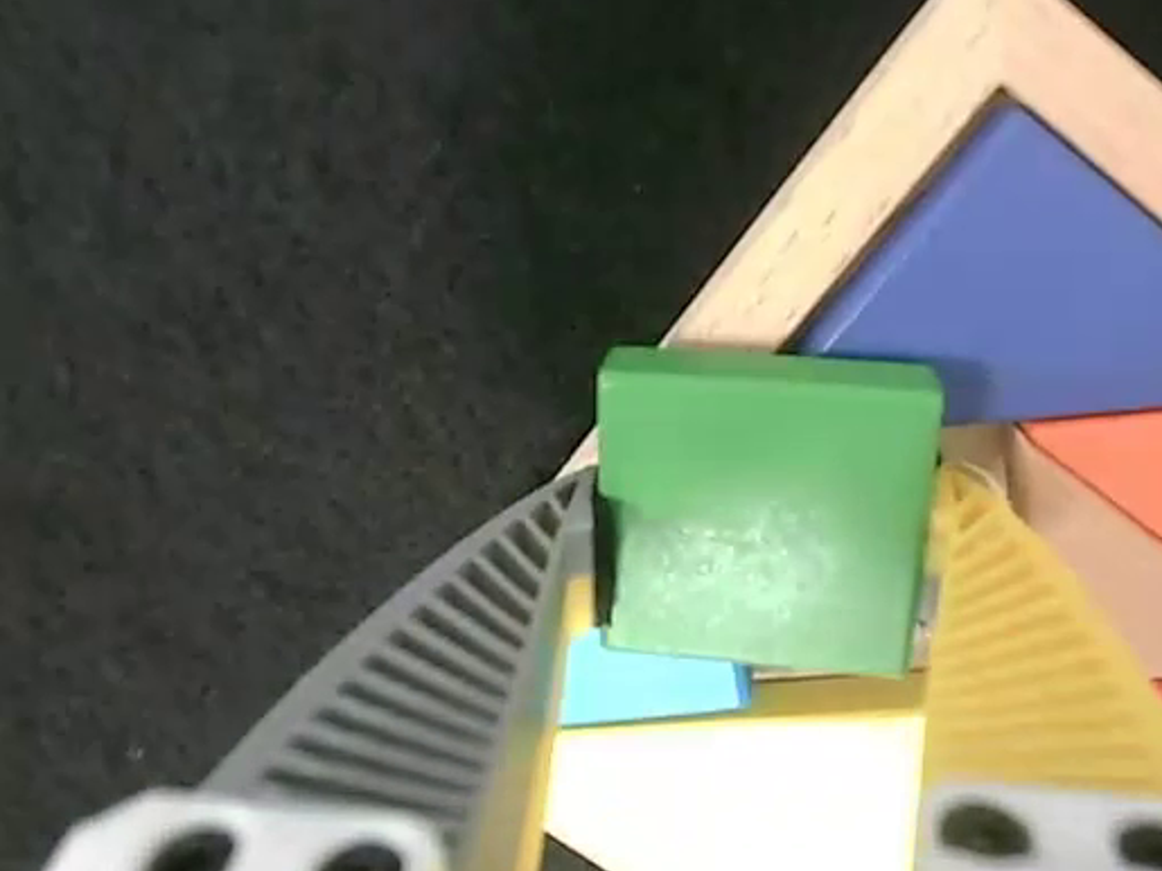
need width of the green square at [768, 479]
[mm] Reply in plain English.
The real-world width of the green square at [768, 479] is close to 36 mm.
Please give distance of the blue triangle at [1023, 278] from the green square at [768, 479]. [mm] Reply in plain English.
The straight-line distance between the blue triangle at [1023, 278] and the green square at [768, 479] is 35 mm.
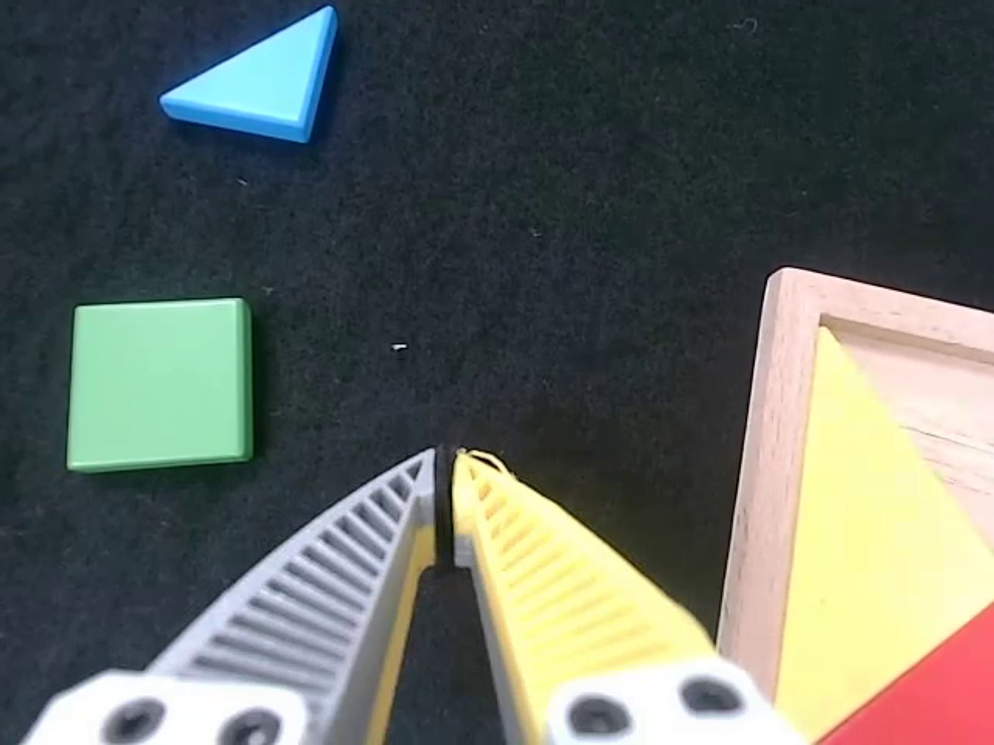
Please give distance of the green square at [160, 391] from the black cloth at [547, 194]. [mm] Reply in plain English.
The straight-line distance between the green square at [160, 391] and the black cloth at [547, 194] is 100 mm.
